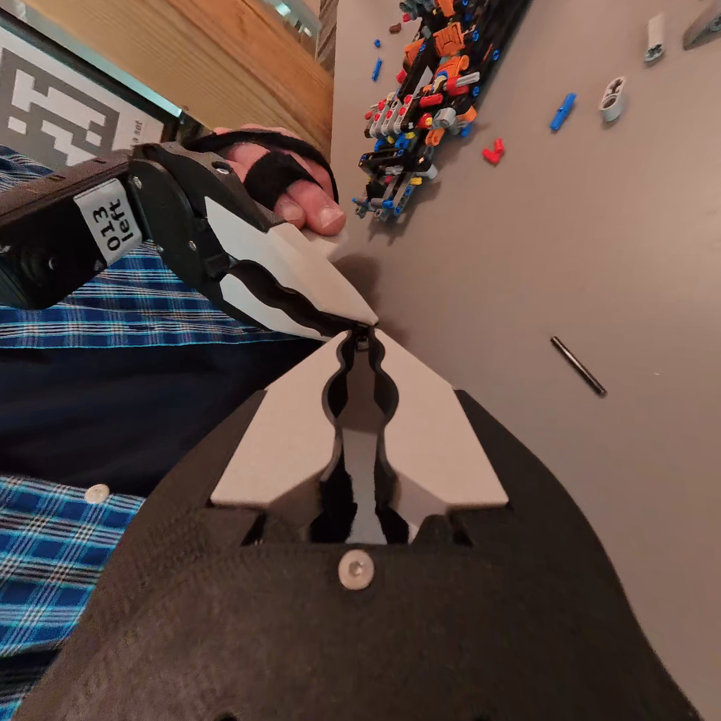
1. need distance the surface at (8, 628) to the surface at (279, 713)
Around 236 millimetres.
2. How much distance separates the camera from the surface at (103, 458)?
Around 199 millimetres.
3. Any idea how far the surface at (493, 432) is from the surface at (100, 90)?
Around 880 millimetres.
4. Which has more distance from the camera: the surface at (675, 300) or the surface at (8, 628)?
The surface at (8, 628).
